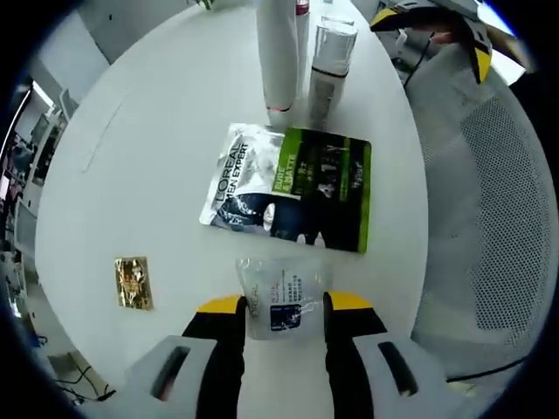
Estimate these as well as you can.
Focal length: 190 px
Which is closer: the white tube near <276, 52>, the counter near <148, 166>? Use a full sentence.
Comparing the white tube near <276, 52> and the counter near <148, 166>, the smaller distance from the camera belongs to the white tube.

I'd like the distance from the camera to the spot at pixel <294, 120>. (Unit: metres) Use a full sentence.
The range from the camera to the spot at pixel <294, 120> is 0.186 metres.

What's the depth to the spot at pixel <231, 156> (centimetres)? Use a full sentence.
Along the camera's viewing axis, the spot at pixel <231, 156> is 18.3 centimetres out.

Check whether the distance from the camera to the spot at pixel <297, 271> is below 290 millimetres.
Yes

